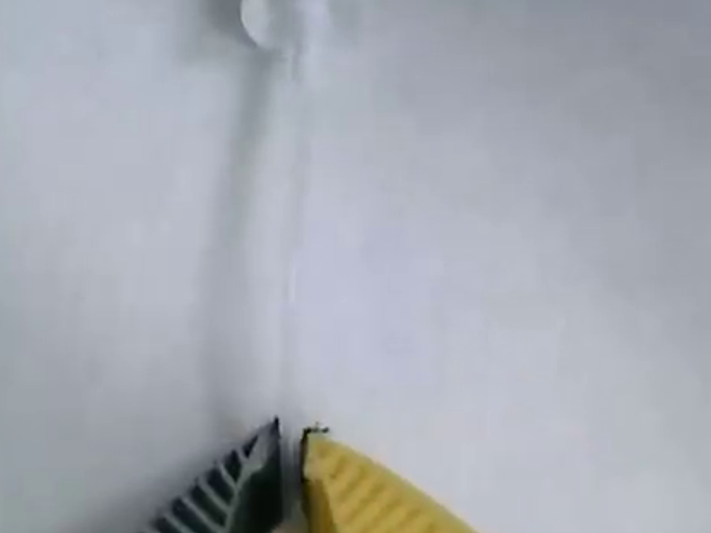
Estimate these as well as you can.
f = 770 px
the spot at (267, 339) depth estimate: 13 cm
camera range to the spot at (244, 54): 15 cm
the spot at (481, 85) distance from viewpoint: 16 cm
